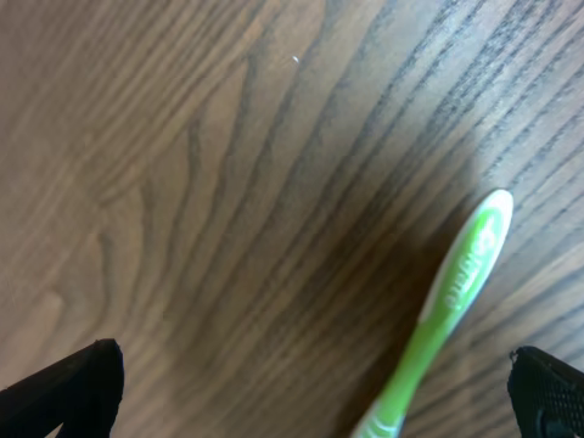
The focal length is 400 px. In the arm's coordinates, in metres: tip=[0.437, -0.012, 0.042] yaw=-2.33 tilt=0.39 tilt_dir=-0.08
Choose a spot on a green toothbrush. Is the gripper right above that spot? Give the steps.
Green toothbrush: pixel (469, 262)
Where the gripper would land: (353, 291)
Gap right in the image: about 0.039 m
Gap up in the image: about 0.016 m
Image right, in the arm's axes = (cos(yaw), sin(yaw)) = (cos(-2.33), sin(-2.33)) = (-0.688, -0.725)
Image up, in the arm's axes = (-sin(yaw), cos(yaw)) = (0.725, -0.688)
Move = gap right * image right + gap up * image up = 0.039 * (-0.688, -0.725) + 0.016 * (0.725, -0.688) = (-0.015, -0.039) m
New position = tip + move = (0.437, -0.012) + (-0.015, -0.039) = (0.422, -0.051) m
Length of the move = sqrt((-0.015)^2 + (-0.039)^2) = 0.042 m
Lined up (within 0.02 m)? 0.042 >= 0.02, so no
